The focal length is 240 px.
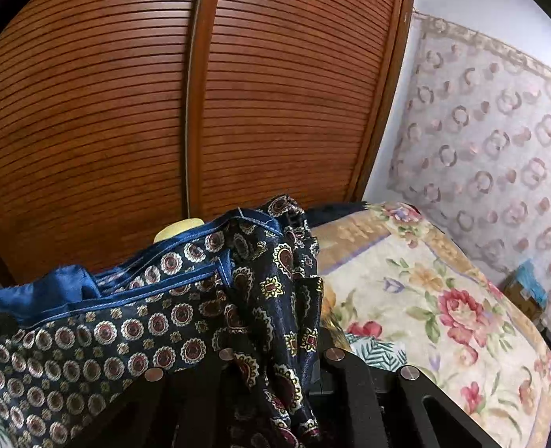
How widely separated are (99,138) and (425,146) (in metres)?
1.298

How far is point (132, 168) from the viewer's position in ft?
1.534

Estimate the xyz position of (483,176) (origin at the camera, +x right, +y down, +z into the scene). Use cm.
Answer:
(95.7, -24.7, 81.4)

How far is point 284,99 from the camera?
59.0 cm

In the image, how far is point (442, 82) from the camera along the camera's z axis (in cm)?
81.0

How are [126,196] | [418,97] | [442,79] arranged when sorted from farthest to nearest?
[418,97] → [442,79] → [126,196]

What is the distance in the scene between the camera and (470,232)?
932mm

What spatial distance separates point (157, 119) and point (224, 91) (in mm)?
158

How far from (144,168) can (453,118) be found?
1.238 m

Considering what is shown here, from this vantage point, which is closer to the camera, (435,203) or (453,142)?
(453,142)

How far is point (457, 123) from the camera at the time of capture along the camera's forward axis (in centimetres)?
83.7

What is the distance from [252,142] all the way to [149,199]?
0.295 meters

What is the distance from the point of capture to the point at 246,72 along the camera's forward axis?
0.486 metres

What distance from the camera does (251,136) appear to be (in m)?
0.603

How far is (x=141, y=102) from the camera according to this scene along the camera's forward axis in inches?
15.69

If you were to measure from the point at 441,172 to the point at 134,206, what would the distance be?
127.4cm

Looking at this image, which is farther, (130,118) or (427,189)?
(427,189)

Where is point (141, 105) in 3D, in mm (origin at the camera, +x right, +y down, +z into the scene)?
(-271, -247, 402)

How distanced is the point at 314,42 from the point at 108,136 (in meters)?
0.552

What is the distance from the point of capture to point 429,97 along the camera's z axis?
0.901 meters

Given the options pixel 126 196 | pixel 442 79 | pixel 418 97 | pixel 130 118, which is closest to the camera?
pixel 130 118

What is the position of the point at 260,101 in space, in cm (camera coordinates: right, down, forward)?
(-3.8, -30.5, 55.5)

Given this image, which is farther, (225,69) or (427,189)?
(427,189)
